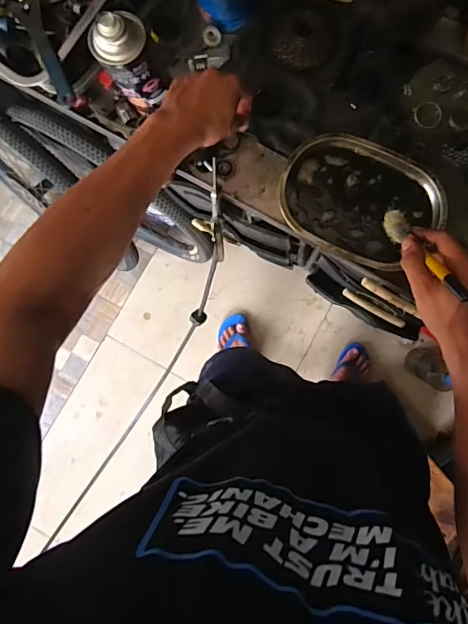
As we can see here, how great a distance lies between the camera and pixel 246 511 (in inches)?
11.27

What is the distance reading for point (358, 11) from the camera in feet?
1.819

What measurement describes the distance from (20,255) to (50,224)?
0.115 ft

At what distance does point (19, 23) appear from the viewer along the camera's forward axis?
55.4 centimetres

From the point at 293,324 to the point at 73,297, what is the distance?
3.670 ft

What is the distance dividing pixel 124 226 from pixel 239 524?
0.268 meters

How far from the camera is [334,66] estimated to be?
57.4cm

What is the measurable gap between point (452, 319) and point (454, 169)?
245 millimetres

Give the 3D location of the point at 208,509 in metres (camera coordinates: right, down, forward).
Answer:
(-0.012, 0.113, 0.287)

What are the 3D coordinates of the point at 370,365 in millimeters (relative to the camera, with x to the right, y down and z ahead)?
(443, 159, 1385)

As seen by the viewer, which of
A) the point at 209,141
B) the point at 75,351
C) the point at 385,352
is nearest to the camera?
the point at 209,141

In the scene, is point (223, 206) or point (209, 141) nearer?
point (209, 141)

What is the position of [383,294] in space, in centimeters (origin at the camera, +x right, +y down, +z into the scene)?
(24.1, -3.1, 67.0)

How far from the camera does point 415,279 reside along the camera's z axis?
445 mm

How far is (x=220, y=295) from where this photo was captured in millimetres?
1485

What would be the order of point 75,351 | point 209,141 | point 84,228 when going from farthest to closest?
point 75,351 > point 209,141 > point 84,228

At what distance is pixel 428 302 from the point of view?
0.438 meters

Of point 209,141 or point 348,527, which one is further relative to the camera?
point 209,141

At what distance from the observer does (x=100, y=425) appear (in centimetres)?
154.7

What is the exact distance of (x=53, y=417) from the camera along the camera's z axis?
5.020 feet

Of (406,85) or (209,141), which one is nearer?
(209,141)

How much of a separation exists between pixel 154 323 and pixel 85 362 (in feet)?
0.811

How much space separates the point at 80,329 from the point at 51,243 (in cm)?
117.8
